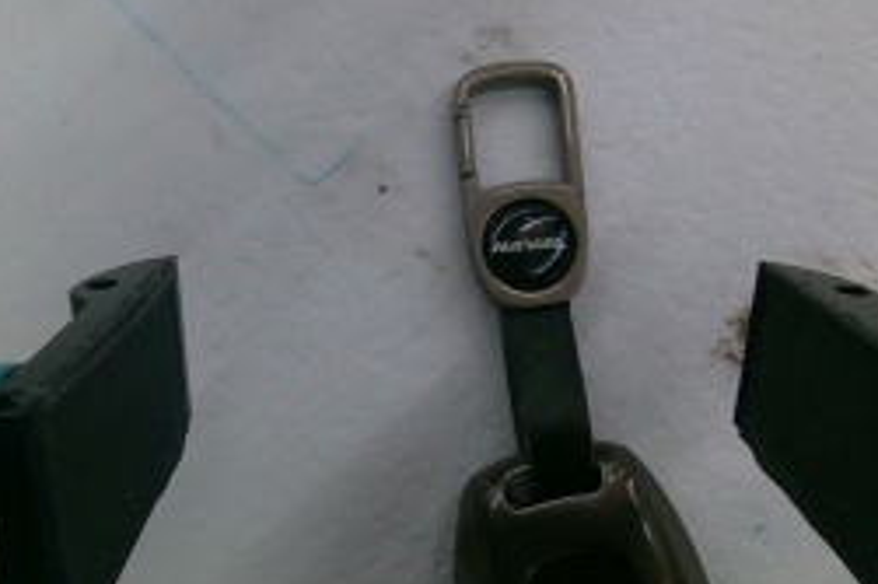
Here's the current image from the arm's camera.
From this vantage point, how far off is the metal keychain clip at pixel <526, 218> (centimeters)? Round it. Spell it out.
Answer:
Thirteen centimetres
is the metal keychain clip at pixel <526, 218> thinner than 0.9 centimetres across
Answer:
Nope
